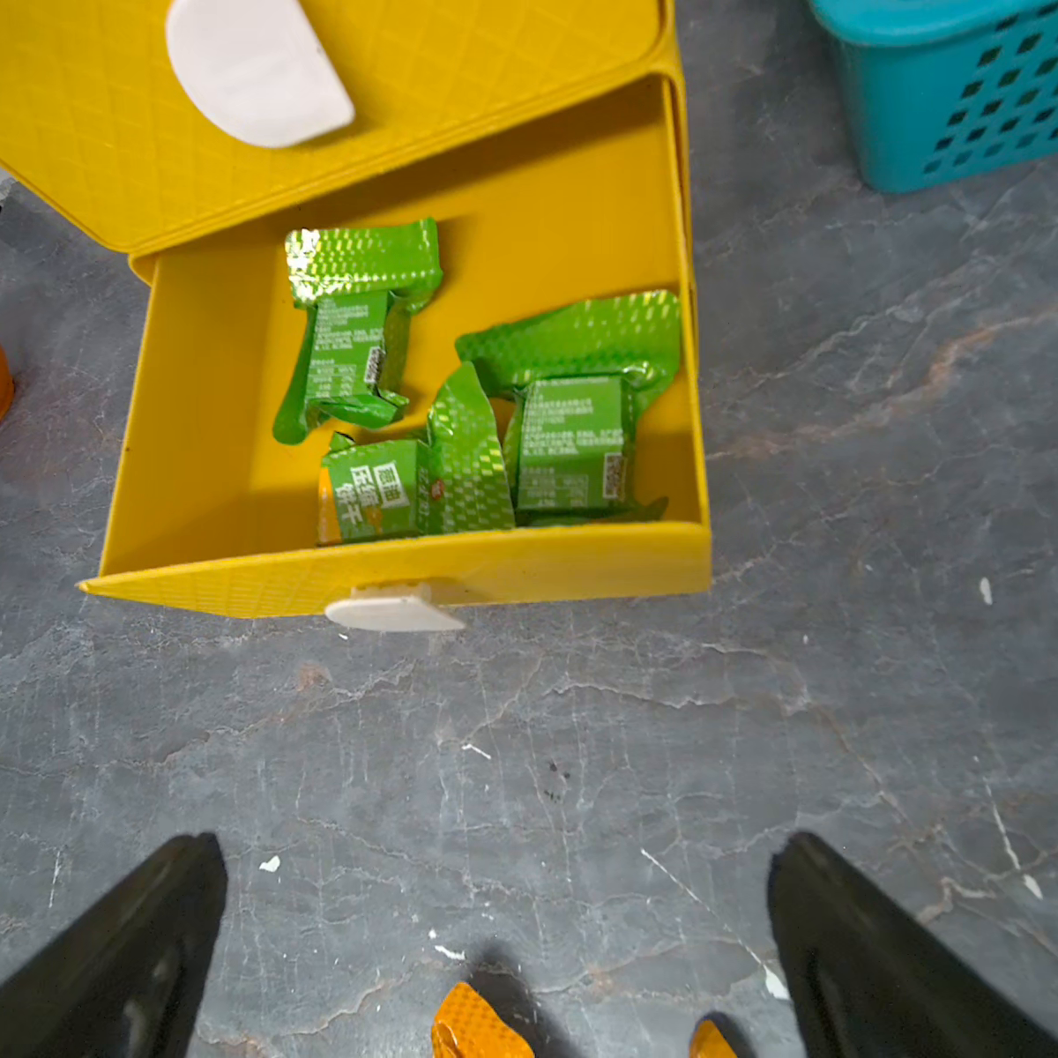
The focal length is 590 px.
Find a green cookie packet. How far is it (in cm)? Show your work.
Location: (361, 273)
Edges: (352, 423), (365, 229)
Size in pixels = √((365 − 352)² + (423 − 229)²) = 194 px
Actual size ≈ 7.6 cm
Distance = focal length × actual size / size in pixels = 590 × 7.6 / 194 = 23.1 cm
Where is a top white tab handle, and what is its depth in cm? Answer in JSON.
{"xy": [249, 60], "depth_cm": 13.7}
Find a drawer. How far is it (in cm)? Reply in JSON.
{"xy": [555, 204], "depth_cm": 22.8}
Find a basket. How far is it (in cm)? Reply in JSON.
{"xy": [984, 85], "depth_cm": 20.8}
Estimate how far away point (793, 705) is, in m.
0.226
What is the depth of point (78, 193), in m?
0.181
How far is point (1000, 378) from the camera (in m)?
0.234
